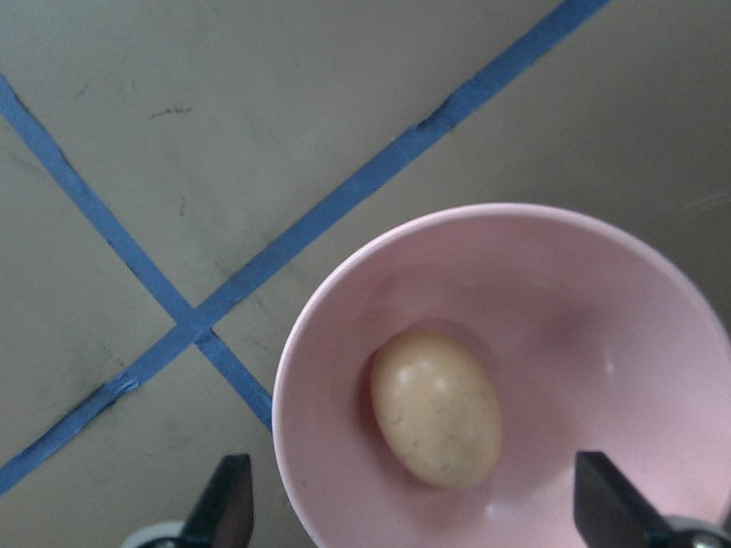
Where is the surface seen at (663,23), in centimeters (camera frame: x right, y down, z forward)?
(10.0, -8.6, 18.0)

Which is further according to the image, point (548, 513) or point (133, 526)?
point (133, 526)

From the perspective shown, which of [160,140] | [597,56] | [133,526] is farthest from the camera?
[133,526]

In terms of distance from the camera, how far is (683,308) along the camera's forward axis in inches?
5.76

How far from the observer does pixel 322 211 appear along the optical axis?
0.206 meters

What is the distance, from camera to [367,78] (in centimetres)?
19.6

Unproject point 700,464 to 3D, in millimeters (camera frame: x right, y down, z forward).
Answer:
(99, 57, 158)

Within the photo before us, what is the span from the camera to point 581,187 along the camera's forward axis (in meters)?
0.192

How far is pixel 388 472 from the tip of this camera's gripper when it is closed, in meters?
0.045

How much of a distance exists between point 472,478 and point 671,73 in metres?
0.156

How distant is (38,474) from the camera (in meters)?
0.245

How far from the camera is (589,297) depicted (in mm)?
175

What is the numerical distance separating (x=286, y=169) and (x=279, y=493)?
139mm

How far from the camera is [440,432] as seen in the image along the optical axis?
0.577ft

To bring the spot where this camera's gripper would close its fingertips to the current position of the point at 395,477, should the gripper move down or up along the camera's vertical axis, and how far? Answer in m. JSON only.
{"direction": "down", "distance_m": 0.020}

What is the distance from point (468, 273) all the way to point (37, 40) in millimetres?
194

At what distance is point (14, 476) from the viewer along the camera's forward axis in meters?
0.247

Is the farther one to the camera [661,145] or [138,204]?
[138,204]

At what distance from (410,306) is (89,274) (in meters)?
0.137

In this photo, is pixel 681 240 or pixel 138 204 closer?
pixel 681 240

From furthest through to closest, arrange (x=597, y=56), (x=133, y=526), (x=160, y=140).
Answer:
1. (x=133, y=526)
2. (x=160, y=140)
3. (x=597, y=56)

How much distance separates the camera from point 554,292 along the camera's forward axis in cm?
18.5

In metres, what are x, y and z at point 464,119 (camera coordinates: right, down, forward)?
(0.034, -0.056, 0.193)

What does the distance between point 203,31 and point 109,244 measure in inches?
3.73

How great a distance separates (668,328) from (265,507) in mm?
177

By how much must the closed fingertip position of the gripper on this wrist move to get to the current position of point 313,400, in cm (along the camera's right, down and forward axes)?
(-3.1, -1.5, 2.0)

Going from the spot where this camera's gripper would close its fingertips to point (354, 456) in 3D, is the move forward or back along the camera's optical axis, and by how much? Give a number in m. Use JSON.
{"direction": "forward", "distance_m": 0.034}
